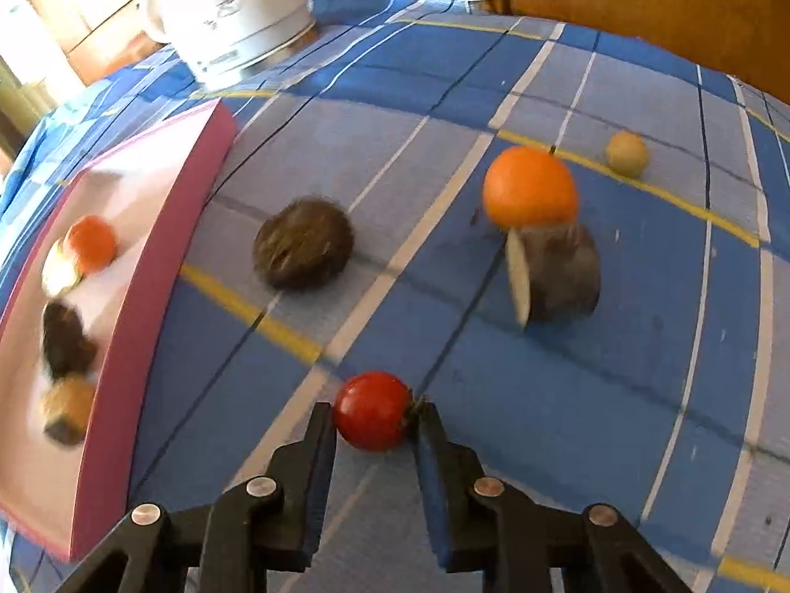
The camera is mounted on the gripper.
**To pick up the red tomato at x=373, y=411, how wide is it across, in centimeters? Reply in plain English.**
The red tomato at x=373, y=411 is approximately 2.3 centimeters in width.

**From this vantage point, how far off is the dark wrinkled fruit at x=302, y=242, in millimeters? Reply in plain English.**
The dark wrinkled fruit at x=302, y=242 lies at roughly 153 millimeters from the camera.

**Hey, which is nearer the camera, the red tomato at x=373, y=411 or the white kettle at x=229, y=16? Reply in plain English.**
Of the red tomato at x=373, y=411 and the white kettle at x=229, y=16, the camera is closer to the red tomato.

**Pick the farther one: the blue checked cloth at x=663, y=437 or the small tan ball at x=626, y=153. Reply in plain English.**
Of the pair the blue checked cloth at x=663, y=437 and the small tan ball at x=626, y=153, the one farther out is the small tan ball.

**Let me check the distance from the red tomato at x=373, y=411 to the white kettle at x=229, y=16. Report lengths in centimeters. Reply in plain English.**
A string stretched from the red tomato at x=373, y=411 to the white kettle at x=229, y=16 would measure 36.3 centimeters.

